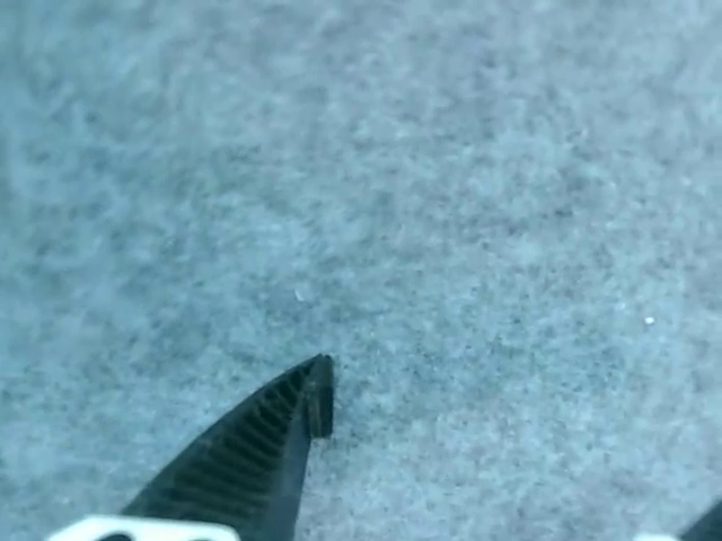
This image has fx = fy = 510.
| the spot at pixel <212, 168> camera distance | 11.1 cm. |
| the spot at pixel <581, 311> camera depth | 12.2 cm. |
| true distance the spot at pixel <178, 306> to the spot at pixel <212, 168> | 3.1 cm. |
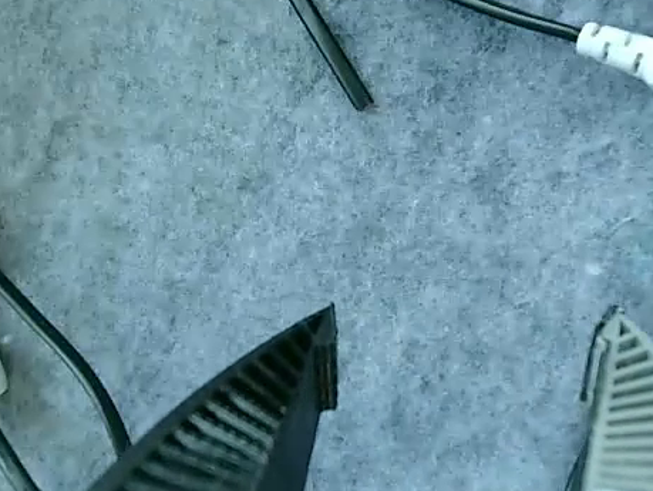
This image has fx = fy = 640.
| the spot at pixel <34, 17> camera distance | 21.3 cm. |
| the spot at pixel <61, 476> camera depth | 22.7 cm. |
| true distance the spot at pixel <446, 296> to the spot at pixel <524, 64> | 6.2 cm. |
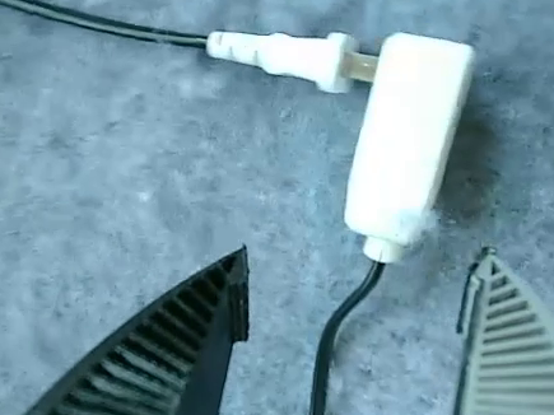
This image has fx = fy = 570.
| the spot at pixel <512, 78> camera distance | 15.2 cm. |
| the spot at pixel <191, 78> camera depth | 16.8 cm. |
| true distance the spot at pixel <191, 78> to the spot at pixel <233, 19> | 2.1 cm. |
